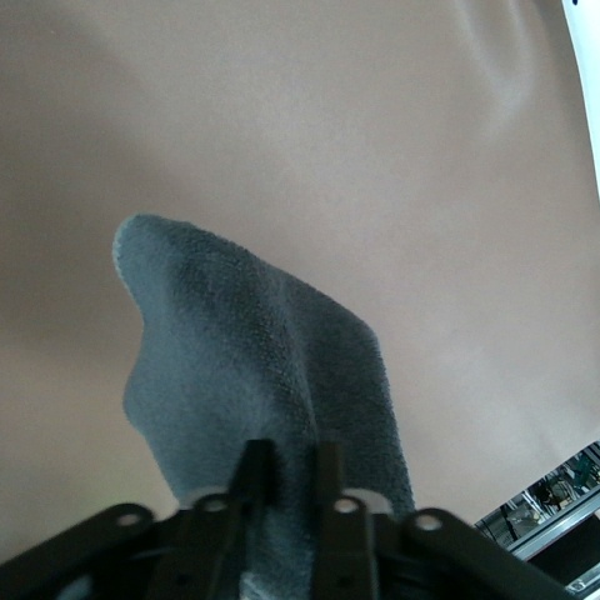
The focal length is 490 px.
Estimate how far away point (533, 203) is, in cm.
65.3
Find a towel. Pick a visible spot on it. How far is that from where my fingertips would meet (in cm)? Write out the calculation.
Where the fingertips would meet: at (293, 488), depth ≈ 16.4 cm
Towel: at (251, 355), depth ≈ 15.4 cm
Ahead = object depth - fingertip depth = 15.4 - 16.4 = -1.0 cm
Right of the fingertips ≈ -1.2 cm
Down from the fingertips ≈ -4.6 cm
Distance = sqrt(ahead^2 + right^2 + down^2) = sqrt((-1.0)^2 + (-1.2)^2 + (-4.6)^2) = 4.9 cm
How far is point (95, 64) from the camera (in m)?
0.376
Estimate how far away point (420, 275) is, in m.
0.652
